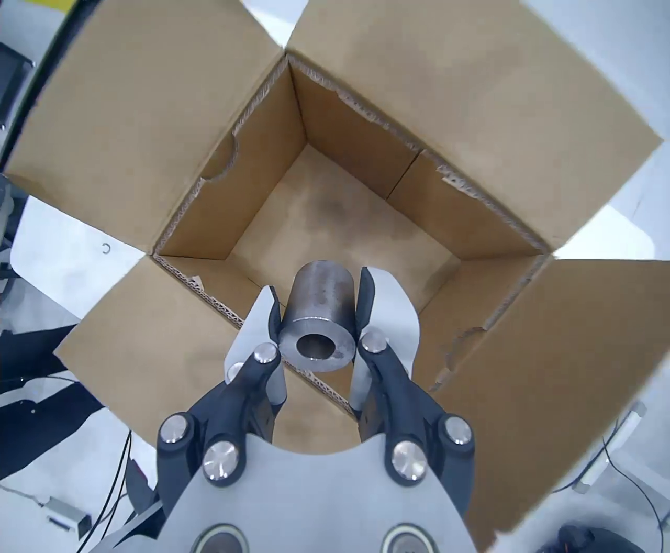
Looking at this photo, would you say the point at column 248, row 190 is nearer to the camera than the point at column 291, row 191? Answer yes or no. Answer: yes
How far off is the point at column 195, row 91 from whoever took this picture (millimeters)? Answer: 205
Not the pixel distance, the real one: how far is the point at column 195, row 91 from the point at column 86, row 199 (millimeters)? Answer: 131
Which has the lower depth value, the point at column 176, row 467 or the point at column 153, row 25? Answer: point at column 176, row 467
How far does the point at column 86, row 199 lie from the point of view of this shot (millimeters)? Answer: 204
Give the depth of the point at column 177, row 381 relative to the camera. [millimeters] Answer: 221
